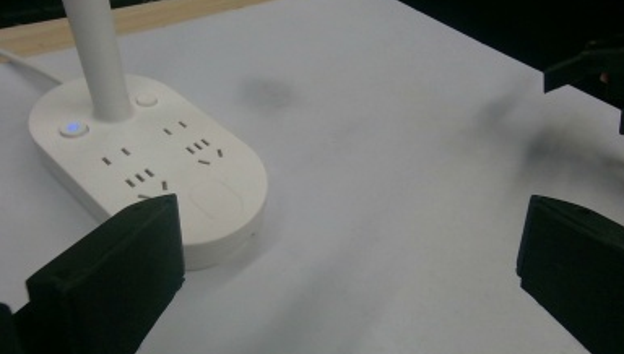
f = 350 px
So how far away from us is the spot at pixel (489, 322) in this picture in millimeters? I'd estimate 232 millimeters.
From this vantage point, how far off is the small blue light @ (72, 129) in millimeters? Its depth is about 228 millimeters.
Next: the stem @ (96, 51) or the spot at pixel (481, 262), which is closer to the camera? The stem @ (96, 51), by the look of it.
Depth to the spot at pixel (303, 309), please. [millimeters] That's 212 millimeters.
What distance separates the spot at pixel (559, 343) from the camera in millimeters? Estimated at 230 millimeters.
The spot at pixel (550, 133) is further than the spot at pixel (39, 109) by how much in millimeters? Close to 174 millimeters.
